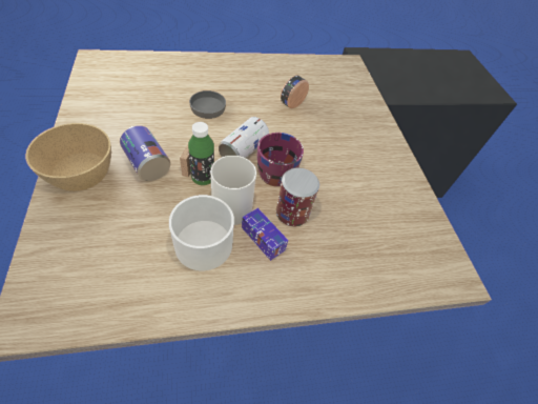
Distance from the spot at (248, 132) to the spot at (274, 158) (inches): 3.5
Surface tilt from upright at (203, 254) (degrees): 0
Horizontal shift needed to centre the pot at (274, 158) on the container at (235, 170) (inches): 5.7
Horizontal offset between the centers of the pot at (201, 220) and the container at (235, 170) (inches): 4.2
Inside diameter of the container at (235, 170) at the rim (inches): 3.2
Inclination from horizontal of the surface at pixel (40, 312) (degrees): 0
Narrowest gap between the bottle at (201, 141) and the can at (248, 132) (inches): 1.5
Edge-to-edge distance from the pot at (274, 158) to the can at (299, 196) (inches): 1.1
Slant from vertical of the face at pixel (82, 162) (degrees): 90
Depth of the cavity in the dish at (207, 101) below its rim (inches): 0.7
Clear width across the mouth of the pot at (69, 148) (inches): 5.9
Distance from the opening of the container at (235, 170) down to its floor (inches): 4.5
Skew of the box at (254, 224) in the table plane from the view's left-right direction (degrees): 50
